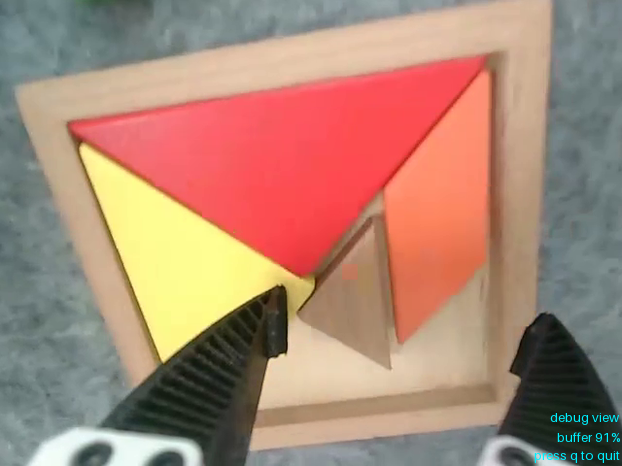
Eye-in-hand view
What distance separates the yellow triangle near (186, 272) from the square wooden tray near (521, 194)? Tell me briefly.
~9.5 centimeters
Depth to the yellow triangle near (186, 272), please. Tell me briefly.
12.9 centimeters, roughly.
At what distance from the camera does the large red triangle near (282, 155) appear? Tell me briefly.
Looks like 11.3 centimeters.
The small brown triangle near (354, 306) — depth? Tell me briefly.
Around 13.1 centimeters.
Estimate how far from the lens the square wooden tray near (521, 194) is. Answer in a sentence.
Its depth is about 11.7 centimeters.
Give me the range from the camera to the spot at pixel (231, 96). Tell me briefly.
10.8 centimeters, roughly.
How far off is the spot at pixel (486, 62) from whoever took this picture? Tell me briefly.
10.7 centimeters.
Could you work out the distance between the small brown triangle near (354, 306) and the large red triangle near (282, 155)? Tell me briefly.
Somewhere around 5.0 centimeters.
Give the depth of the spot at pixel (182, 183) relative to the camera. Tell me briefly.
Approximately 11.6 centimeters.
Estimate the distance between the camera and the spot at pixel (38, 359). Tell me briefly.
15.1 centimeters.
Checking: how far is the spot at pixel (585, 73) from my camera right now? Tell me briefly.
11.2 centimeters.
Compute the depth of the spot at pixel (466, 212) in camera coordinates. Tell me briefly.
Maybe 12.0 centimeters.
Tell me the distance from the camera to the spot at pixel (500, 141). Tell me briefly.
About 11.3 centimeters.
